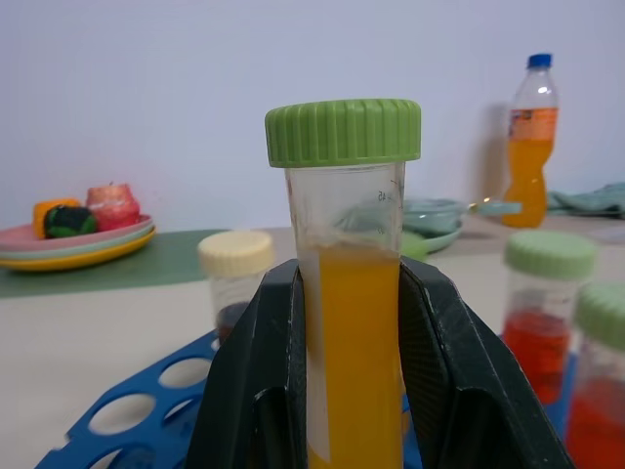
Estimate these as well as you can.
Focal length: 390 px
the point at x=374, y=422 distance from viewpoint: 4 inches
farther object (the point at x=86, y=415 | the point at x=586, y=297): The point at x=86, y=415
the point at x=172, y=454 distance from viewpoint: 6 inches
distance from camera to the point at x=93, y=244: 18 inches
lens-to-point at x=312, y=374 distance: 4 inches
